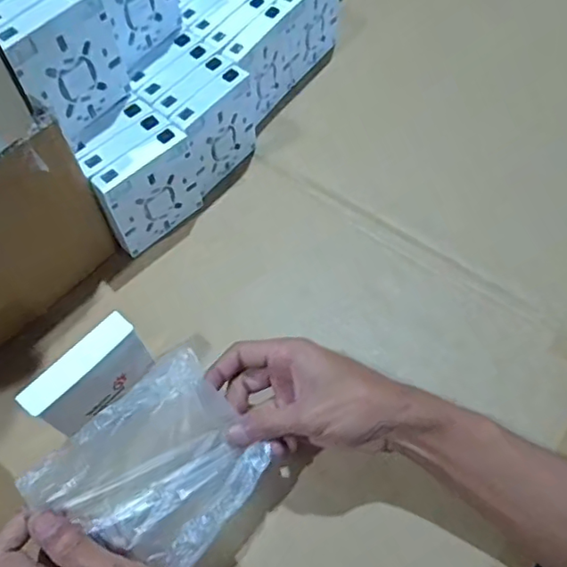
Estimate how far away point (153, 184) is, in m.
0.46
